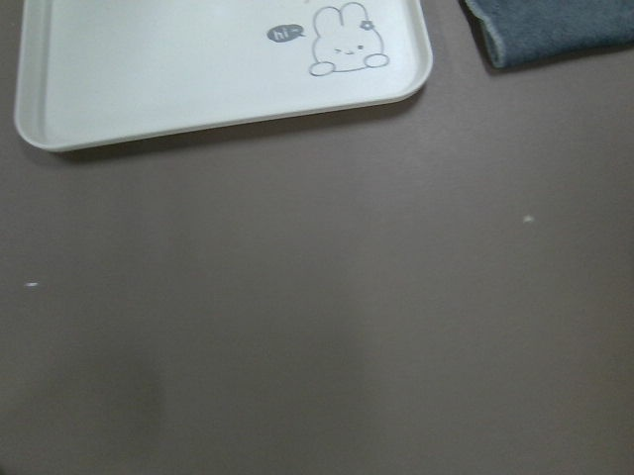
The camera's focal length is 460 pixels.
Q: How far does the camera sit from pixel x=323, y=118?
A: 336 millimetres
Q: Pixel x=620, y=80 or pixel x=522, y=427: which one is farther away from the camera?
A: pixel x=620, y=80
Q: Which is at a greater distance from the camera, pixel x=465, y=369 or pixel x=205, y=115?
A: pixel x=205, y=115
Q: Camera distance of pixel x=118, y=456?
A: 277 millimetres
